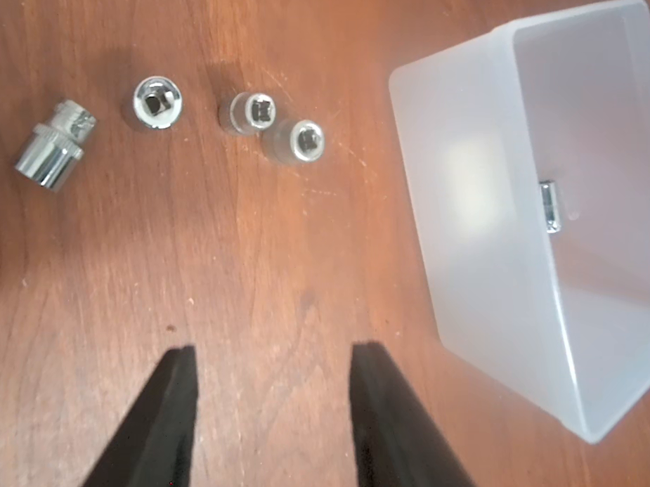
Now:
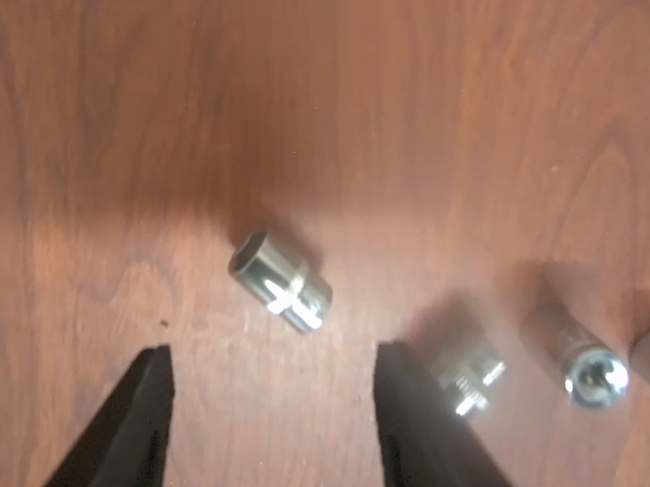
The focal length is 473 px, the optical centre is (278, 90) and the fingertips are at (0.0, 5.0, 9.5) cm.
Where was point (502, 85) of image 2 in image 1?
out of view
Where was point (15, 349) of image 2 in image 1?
out of view
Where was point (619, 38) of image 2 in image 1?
out of view
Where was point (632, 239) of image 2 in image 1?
[192, 25]
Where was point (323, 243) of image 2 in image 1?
out of view
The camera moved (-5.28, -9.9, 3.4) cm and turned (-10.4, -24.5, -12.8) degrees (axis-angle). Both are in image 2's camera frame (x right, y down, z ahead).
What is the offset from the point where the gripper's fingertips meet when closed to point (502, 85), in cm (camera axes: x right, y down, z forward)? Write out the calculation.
Match in image 1: out of view, so can't triangulate
Depth by eye ≈ 13.4 cm
Right of the camera = (x - centre x) * depth / focal length = (502 - 278) * 13.4 / 473 = 6.3 cm
Down from the camera = (y - centre y) * depth / focal length = (85 - 90) * 13.4 / 473 = -0.1 cm
From the fingertips = (right, down, depth) - fingertips = (6.3, -0.1, 13.4) - (0.0, 5.0, 9.5) = (6.3, -5.1, 3.9) cm
Would the fingertips close on that exact spot? no
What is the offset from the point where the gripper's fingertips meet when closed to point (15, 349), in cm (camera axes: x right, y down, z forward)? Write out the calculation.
Match in image 1: out of view, so can't triangulate
Depth by eye ≈ 13.1 cm
Right of the camera ≈ -7.3 cm
Down from the camera ≈ 6.7 cm
From the fingertips = (right, down, depth) - fingertips = (-7.3, 6.7, 13.1) - (0.0, 5.0, 9.5) = (-7.3, 1.7, 3.6) cm
Would the fingertips close on that exact spot? no
